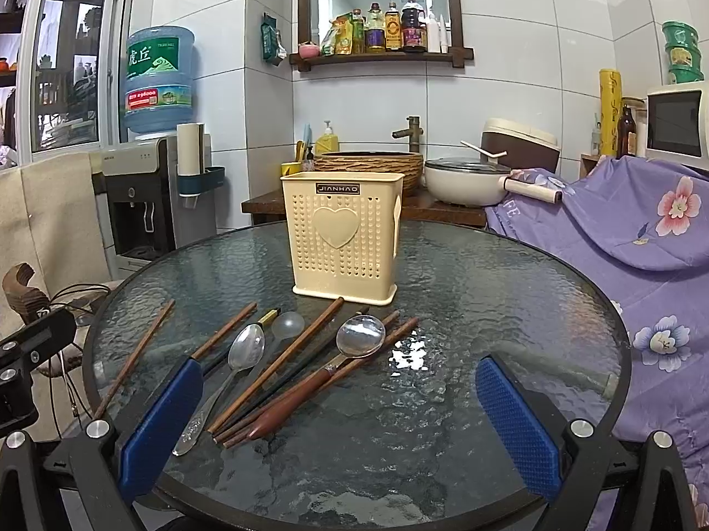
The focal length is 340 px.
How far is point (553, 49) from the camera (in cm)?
100.8
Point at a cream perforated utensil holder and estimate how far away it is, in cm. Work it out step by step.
Location: (342, 215)
Edges: (340, 296), (342, 172)
Size in pixels = √((342 - 340)² + (296 - 172)²) = 124 px
Physical size ≈ 15.6 cm
Distance from the camera = focal length × physical size / size in pixels = 340 × 15.6 / 124 = 42.8 cm
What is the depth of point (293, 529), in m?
0.15
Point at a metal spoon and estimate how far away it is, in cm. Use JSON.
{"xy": [247, 349], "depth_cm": 30.8}
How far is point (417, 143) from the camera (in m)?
1.26
